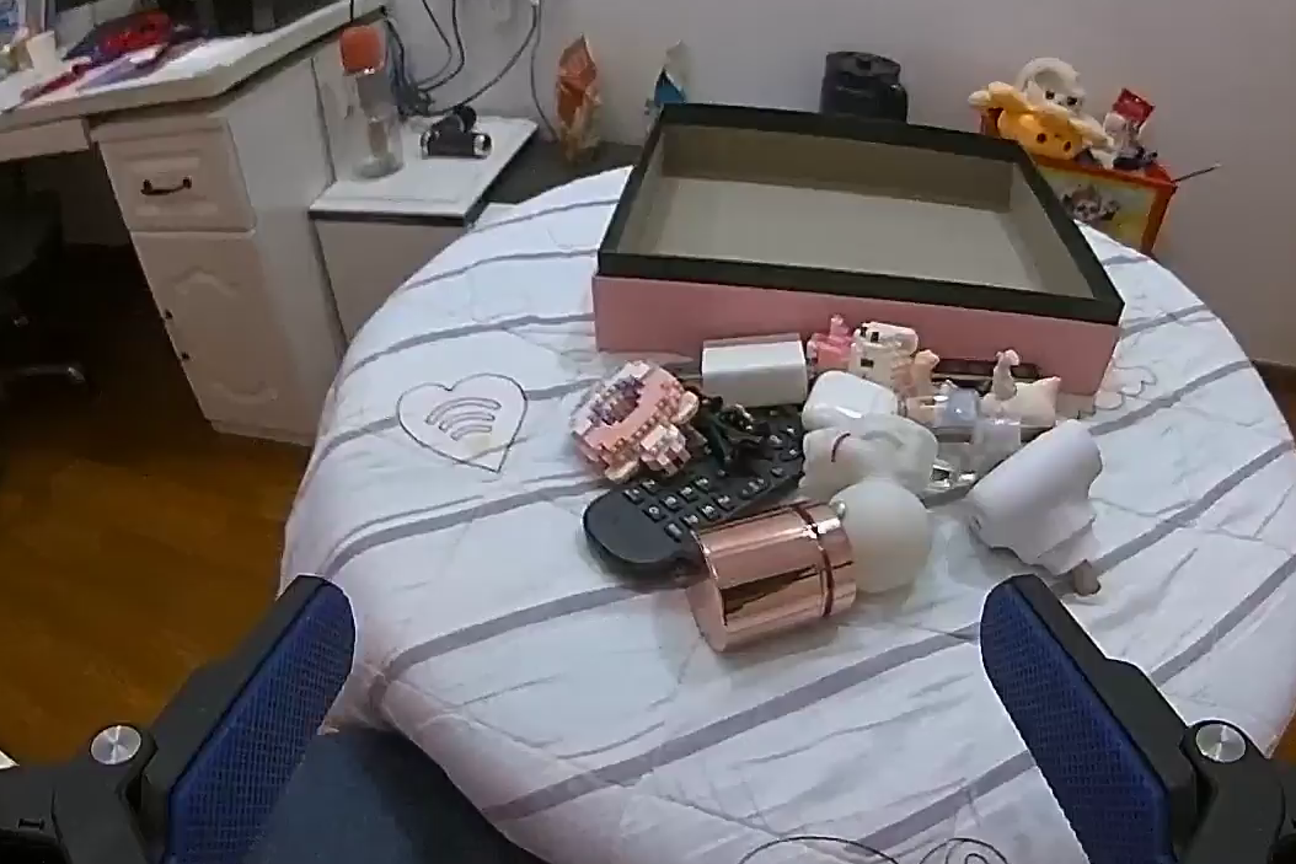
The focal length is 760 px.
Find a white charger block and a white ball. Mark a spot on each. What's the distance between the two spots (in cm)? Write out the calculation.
White charger block: at (754, 370), depth ≈ 35.5 cm
White ball: at (883, 530), depth ≈ 26.7 cm
Difference across the image ≈ 7.0 cm
Depth difference = 35.5 - 26.7 = 8.8 cm
Total distance = √(difference across the image² + depth difference²) = √(7.0² + 8.8²) = 11.2 cm
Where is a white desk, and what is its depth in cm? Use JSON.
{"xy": [186, 86], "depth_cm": 87.6}
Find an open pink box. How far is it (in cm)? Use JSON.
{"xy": [802, 305], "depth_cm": 37.2}
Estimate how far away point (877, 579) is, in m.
0.270
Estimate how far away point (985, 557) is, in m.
0.293
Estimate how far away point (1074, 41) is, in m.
1.137
